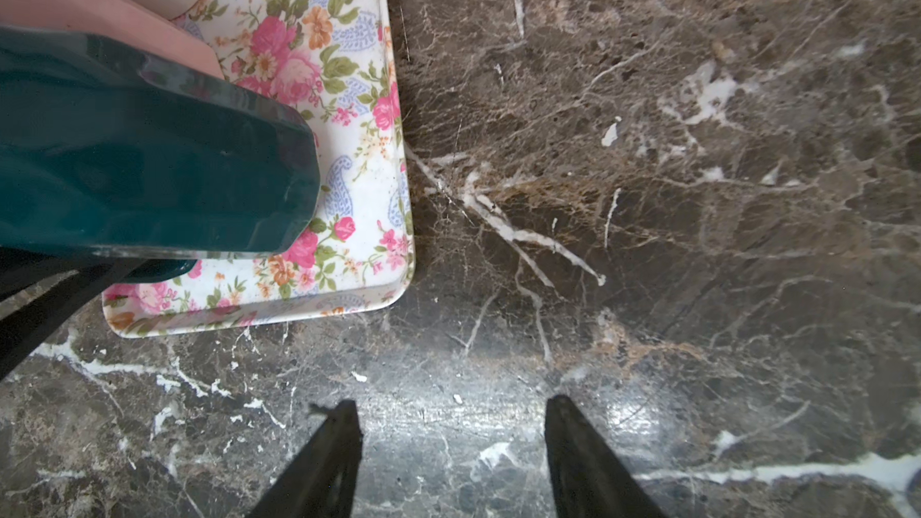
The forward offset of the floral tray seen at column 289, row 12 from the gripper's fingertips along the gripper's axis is 184 mm.
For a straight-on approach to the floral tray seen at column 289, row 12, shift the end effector 100 mm left and 99 mm up.
